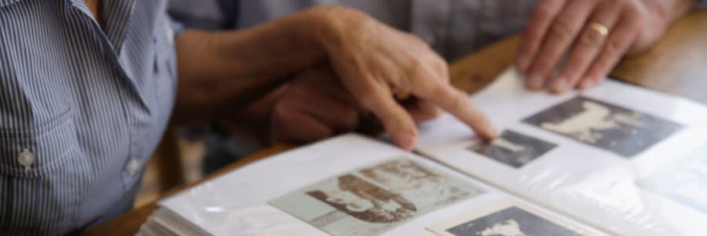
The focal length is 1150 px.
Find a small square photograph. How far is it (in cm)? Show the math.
Position in the image: (605, 126)
Edges: (523, 119), (677, 130)
Span in the image = sqrt((677 - 523)**2 + (130 - 119)**2) = 154 px
Actual span ~ 11.5 cm
Depth = focal length * actual span / span in the image = 1150 * 11.5 / 154 = 85.9 cm
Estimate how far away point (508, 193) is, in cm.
75.4
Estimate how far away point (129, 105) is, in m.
0.803
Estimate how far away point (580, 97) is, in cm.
91.9
